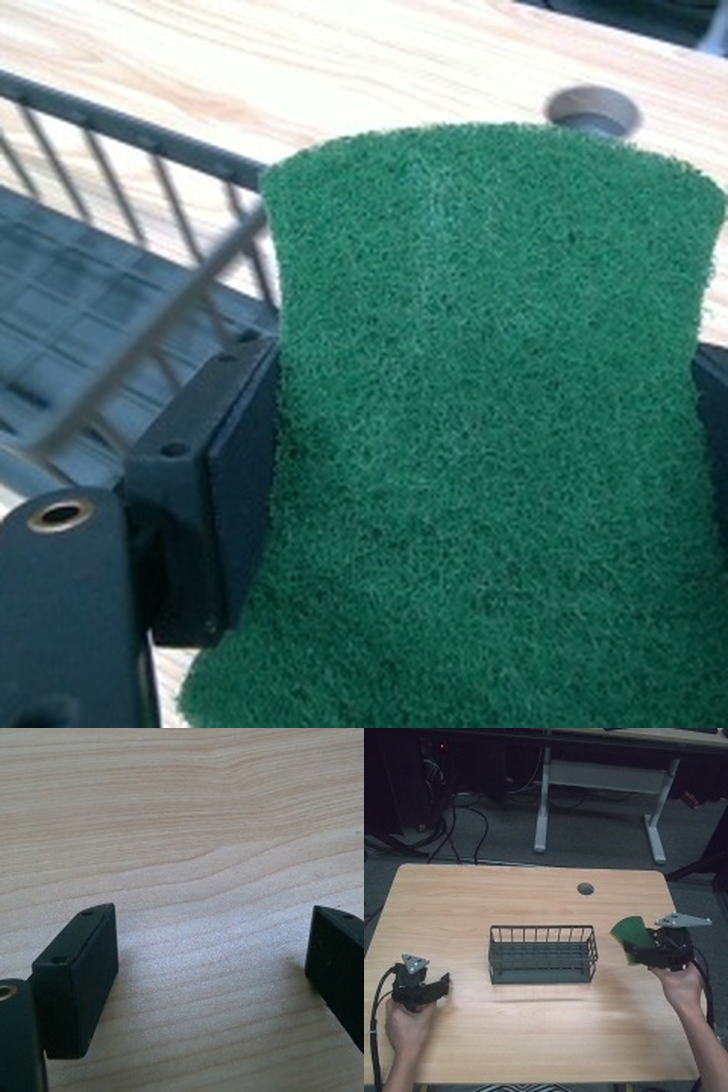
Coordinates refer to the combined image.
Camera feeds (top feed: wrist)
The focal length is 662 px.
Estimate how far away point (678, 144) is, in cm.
33.4
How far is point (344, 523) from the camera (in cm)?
8.1
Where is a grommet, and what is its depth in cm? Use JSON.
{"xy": [593, 104], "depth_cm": 36.0}
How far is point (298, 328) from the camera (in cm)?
8.9
